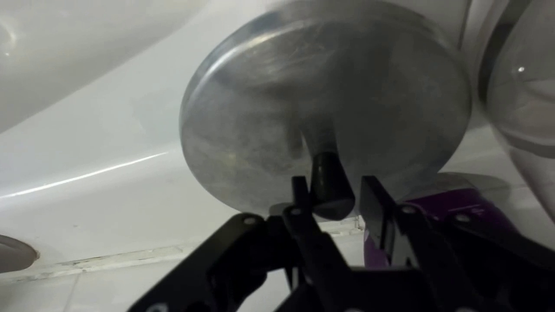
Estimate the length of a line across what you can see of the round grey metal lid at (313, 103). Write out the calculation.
Actual size ≈ 13.6 cm
Edge pixels: (180, 121), (468, 84)
Size in the image = √((468 − 180)² + (121 − 84)²) = 290 px
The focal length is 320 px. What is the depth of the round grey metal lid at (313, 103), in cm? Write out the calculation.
Depth = focal length × actual size ÷ size in the image = 320 × 13.6 ÷ 290 = 15.0 cm
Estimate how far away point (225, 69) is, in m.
0.132
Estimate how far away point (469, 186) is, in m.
0.224
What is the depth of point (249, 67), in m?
0.132
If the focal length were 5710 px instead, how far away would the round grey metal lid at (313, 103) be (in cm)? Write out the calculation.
Depth = focal length × actual size ÷ size in the image = 5710 × 13.6 ÷ 290 = 267.8 cm
